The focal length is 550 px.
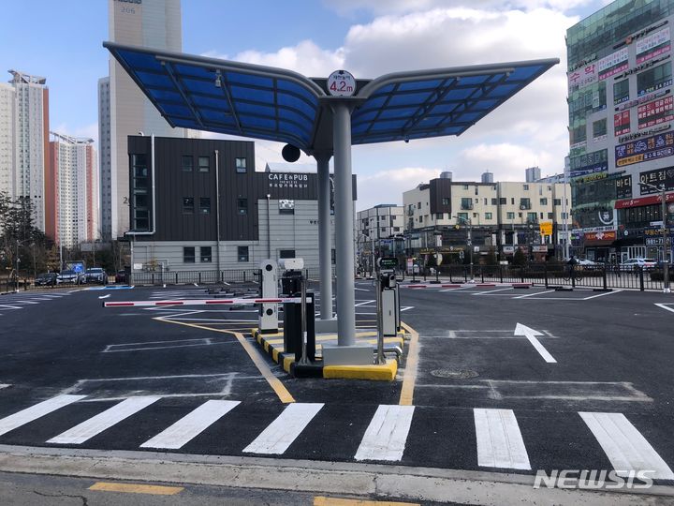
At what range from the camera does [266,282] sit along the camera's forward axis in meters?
12.1

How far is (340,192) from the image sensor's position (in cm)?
847

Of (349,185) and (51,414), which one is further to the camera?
(349,185)

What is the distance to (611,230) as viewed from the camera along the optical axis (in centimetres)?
6581

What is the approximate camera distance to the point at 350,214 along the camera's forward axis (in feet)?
28.0

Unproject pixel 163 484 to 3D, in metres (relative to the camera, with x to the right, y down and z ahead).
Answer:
(-1.44, 1.92, 4.53)

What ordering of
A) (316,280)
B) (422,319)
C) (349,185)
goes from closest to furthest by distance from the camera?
(349,185) → (422,319) → (316,280)

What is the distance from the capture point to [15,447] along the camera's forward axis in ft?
18.2

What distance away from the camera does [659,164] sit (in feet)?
193

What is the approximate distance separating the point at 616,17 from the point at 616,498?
74.1 metres

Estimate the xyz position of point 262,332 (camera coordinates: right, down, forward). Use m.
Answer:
(-1.68, 1.79, 12.34)

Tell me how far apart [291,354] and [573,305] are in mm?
14028

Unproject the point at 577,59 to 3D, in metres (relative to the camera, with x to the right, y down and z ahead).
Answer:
(31.44, -25.31, 71.44)

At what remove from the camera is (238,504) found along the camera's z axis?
414 cm

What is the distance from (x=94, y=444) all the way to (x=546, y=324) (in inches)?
460

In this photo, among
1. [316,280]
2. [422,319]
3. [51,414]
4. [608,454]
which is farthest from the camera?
[316,280]

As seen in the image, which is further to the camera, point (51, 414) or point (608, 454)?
point (51, 414)

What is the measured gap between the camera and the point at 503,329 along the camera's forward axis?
13.4 metres

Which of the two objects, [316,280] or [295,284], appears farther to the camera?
[316,280]

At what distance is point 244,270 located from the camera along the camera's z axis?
47094 mm

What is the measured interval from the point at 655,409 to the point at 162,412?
19.2ft

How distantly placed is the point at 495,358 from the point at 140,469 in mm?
6646

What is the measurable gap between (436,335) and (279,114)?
5956 millimetres
